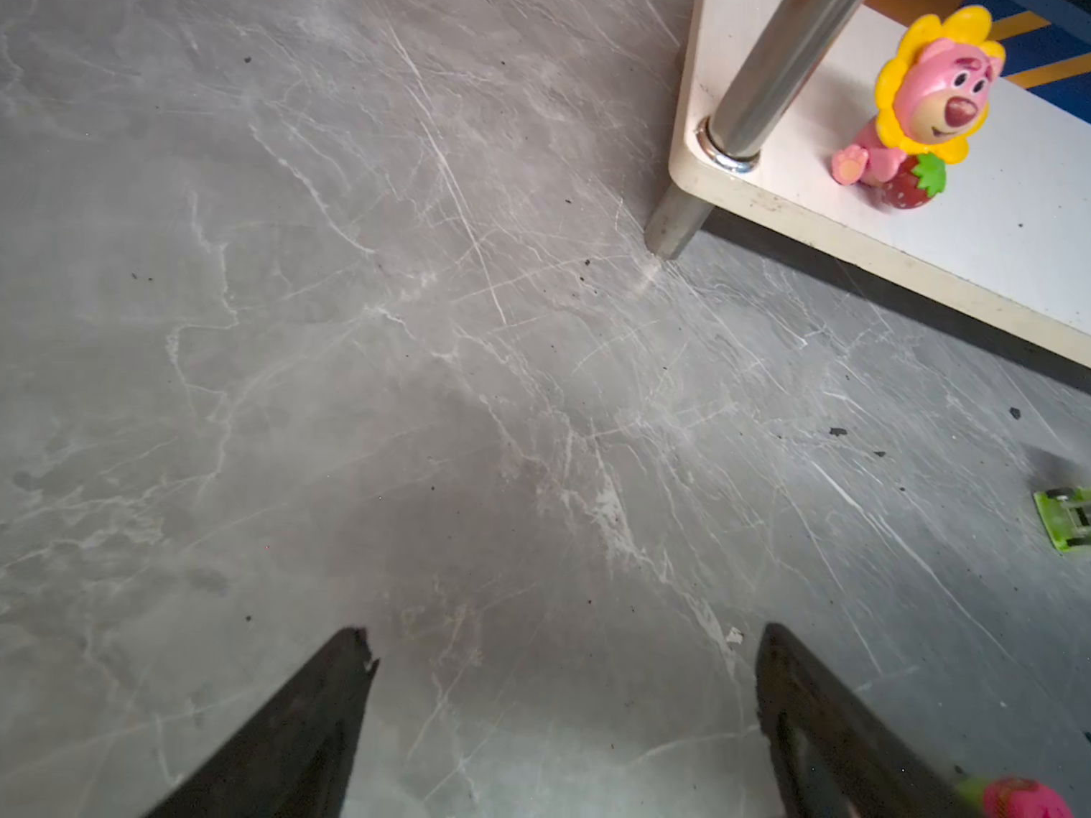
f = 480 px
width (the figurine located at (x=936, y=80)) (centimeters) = 4.6
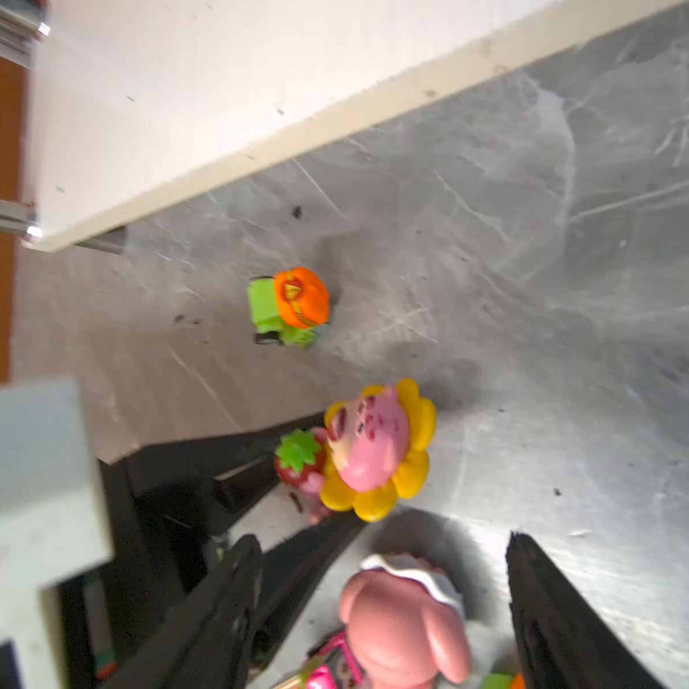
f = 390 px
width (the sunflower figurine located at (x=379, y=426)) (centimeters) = 3.8
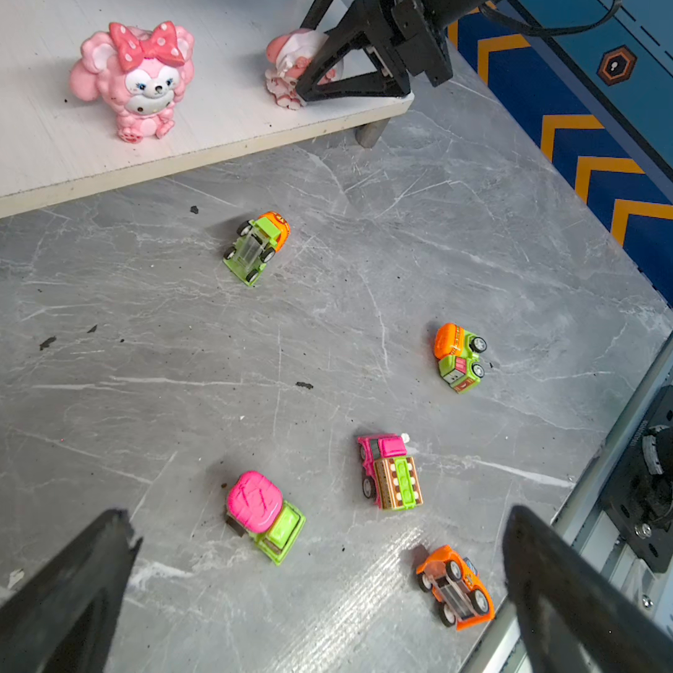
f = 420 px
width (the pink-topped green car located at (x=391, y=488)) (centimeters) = 3.5
